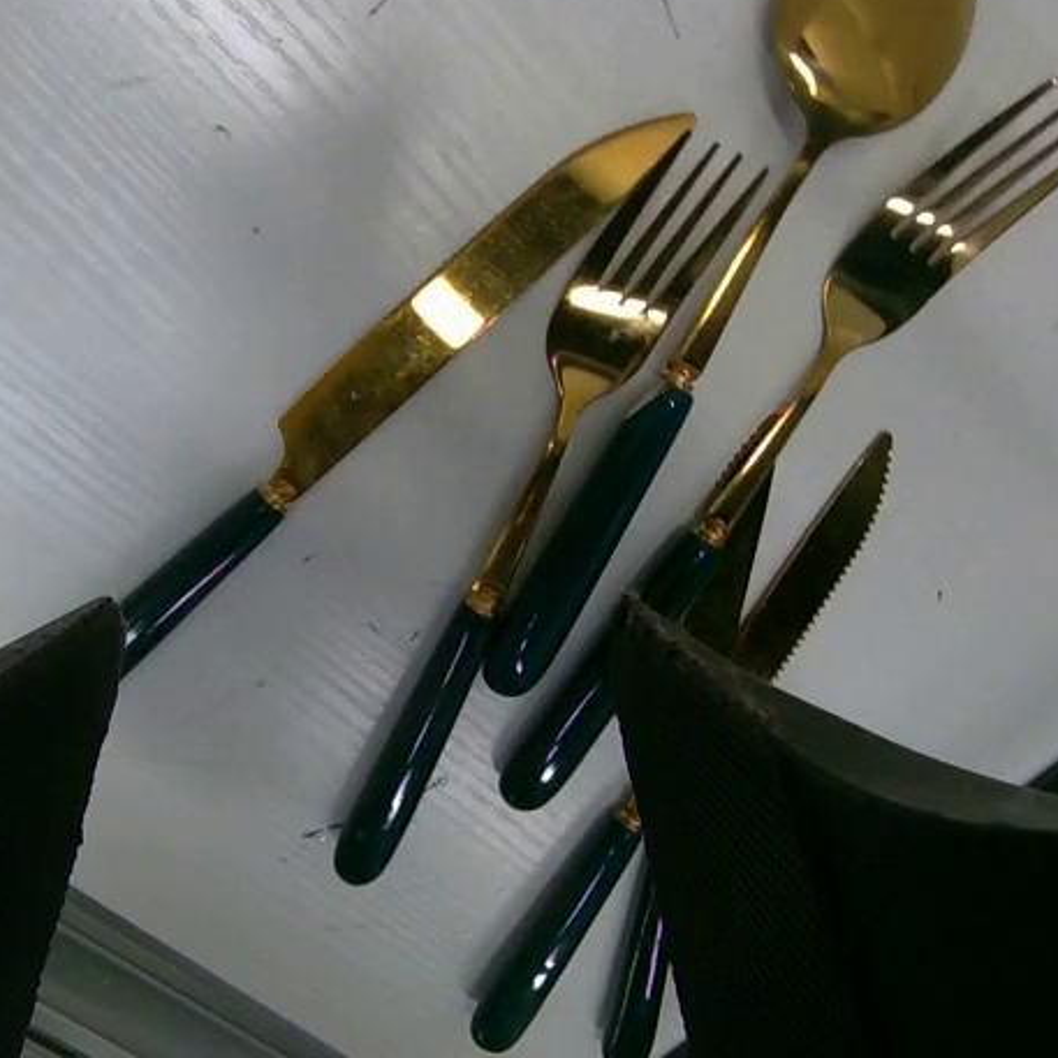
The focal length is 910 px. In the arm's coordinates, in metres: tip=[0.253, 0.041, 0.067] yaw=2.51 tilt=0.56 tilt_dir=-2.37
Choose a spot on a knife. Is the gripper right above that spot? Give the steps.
Knife: pixel (445, 329)
Where the gripper would land: (346, 500)
Offset right in the image ≈ 0.021 m
Offset up in the image ≈ 0.039 m
Image right, in the arm's axes = (cos(yaw), sin(yaw)) = (cos(2.51), sin(2.51)) = (-0.807, 0.590)
Image up, in the arm's axes = (-sin(yaw), cos(yaw)) = (-0.590, -0.807)
Move = offset right · image right + offset up · image up = 0.021 · (-0.807, 0.590) + 0.039 · (-0.590, -0.807) = (-0.040, -0.019) m
Target = tip + move = (0.253, 0.041) + (-0.040, -0.019) = (0.213, 0.022) m
Distance to move = √((-0.040)² + (-0.019)²) = 0.044 m
Lined up (within 0.02 m)? 0.044 ≥ 0.02, so no
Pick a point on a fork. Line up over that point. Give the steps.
Fork: pixel (605, 336)
Where the gripper would land: (346, 500)
Offset right in the image ≈ 0.056 m
Offset up in the image ≈ 0.037 m
Image right, in the arm's axes = (cos(yaw), sin(yaw)) = (cos(2.51), sin(2.51)) = (-0.807, 0.590)
Image up, in the arm's axes = (-sin(yaw), cos(yaw)) = (-0.590, -0.807)
Move = offset right · image right + offset up · image up = 0.056 · (-0.807, 0.590) + 0.037 · (-0.590, -0.807) = (-0.067, 0.003) m
Target = tip + move = (0.253, 0.041) + (-0.067, 0.003) = (0.186, 0.044) m
Distance to move = √((-0.067)² + 0.003²) = 0.067 m
Lined up to begin with (within 0.02 m)? 0.067 ≥ 0.02, so no
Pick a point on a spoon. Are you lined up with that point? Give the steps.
Spoon: pixel (862, 26)
Where the gripper would land: (346, 500)
Offset right in the image ≈ 0.099 m
Offset up in the image ≈ 0.096 m
Image right, in the arm's axes = (cos(yaw), sin(yaw)) = (cos(2.51), sin(2.51)) = (-0.807, 0.590)
Image up, in the arm's axes = (-sin(yaw), cos(yaw)) = (-0.590, -0.807)
Move = offset right · image right + offset up · image up = 0.099 · (-0.807, 0.590) + 0.096 · (-0.590, -0.807) = (-0.137, -0.019) m
Target = tip + move = (0.253, 0.041) + (-0.137, -0.019) = (0.116, 0.022) m
Distance to move = √((-0.137)² + (-0.019)²) = 0.138 m
Lined up (within 0.02 m)? 0.138 ≥ 0.02, so no
